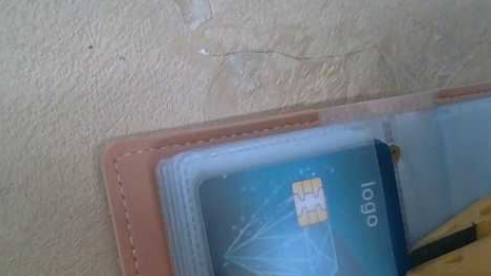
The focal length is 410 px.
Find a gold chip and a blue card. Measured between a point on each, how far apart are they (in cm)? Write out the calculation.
Gold chip: at (308, 201), depth: about 10.0 cm
Blue card: at (302, 245), depth: about 9.9 cm
Offset across the image: about 1.1 cm
Depth offset = 10.0 - 9.9 = 0.1 cm
Distance = sqrt(offset across the image^2 + depth offset^2) = sqrt(1.1^2 + 0.1^2) = 1.1 cm
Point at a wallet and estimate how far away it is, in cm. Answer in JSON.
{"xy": [133, 224], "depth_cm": 9.9}
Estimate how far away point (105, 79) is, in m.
0.097
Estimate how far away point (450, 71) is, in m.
0.133
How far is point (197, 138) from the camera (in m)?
0.104
